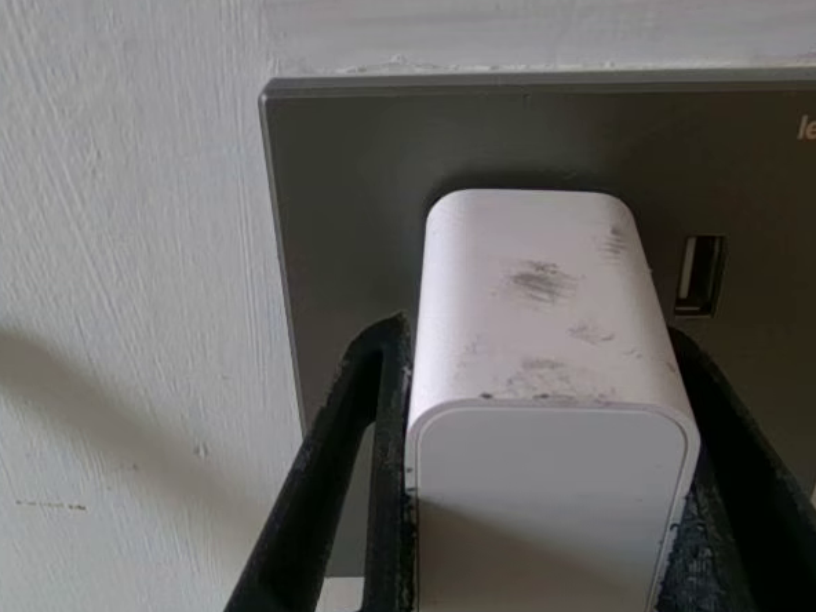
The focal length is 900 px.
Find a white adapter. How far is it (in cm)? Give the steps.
Pixel: (550, 423)
Endpoints: (405, 457), (696, 457)
Span in pixels = 696 − 405 = 291 px
Physical span ≈ 3.0 cm
Distance = focal length × physical span / span in pixels = 900 × 3.0 / 291 = 9.3 cm
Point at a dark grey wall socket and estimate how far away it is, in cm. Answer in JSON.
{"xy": [753, 157], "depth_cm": 11.9}
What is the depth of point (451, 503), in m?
0.097
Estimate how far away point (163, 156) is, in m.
0.130
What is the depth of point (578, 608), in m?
0.106
